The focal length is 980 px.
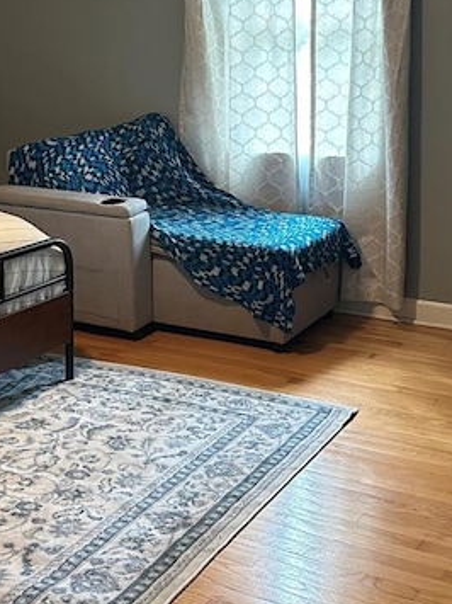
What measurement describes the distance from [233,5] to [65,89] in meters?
1.18

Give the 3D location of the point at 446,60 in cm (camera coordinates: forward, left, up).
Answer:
(420, -97, 106)

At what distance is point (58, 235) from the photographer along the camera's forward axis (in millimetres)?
4375

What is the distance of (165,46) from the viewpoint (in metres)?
4.89

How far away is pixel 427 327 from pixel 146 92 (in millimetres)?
1854

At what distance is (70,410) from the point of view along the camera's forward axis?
360cm

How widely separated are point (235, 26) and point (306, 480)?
7.80ft

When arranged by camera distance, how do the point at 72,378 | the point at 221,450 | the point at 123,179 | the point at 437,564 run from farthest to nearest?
1. the point at 123,179
2. the point at 72,378
3. the point at 221,450
4. the point at 437,564

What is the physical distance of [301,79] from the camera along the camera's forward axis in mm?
4509

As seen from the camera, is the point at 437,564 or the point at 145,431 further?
the point at 145,431

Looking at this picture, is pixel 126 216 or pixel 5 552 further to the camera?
pixel 126 216

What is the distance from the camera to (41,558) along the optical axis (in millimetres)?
2669

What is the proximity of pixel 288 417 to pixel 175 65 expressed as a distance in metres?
2.14

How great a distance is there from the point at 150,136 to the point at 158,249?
736 millimetres

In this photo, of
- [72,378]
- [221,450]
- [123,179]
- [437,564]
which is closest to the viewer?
[437,564]

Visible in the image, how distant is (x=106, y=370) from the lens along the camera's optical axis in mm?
4007

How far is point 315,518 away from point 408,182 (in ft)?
6.48

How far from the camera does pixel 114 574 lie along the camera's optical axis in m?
2.61

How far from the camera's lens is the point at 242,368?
406 cm

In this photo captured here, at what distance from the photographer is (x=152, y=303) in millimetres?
4428

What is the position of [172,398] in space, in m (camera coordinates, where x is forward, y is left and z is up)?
(3.70, 0.20, -0.35)

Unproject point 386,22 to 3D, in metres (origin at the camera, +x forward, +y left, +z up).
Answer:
(4.19, -0.71, 1.23)

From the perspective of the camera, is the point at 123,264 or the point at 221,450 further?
the point at 123,264
